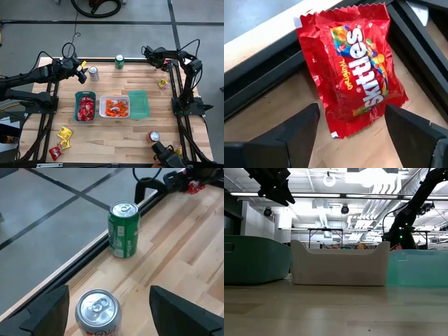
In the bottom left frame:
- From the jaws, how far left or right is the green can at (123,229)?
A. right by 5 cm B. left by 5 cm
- A
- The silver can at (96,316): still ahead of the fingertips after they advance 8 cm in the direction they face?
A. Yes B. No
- A
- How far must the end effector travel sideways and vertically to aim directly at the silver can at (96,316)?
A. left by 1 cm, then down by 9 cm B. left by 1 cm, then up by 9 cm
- A
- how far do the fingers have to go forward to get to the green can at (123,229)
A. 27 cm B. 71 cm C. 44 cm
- A
